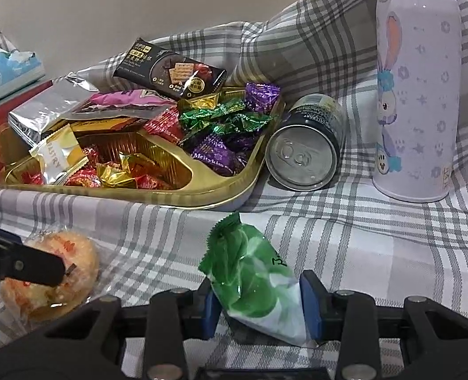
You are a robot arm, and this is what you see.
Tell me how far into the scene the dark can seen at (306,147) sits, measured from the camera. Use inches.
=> 9.4 inches from the camera.
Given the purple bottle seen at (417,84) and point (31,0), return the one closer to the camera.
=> Closer: the purple bottle seen at (417,84)
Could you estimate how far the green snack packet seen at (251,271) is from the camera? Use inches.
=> Close to 5.0 inches.
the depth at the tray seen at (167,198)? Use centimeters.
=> Roughly 21.9 centimeters from the viewpoint.
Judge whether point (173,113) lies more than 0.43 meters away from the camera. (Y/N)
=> N
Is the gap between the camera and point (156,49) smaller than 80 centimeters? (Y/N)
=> Y
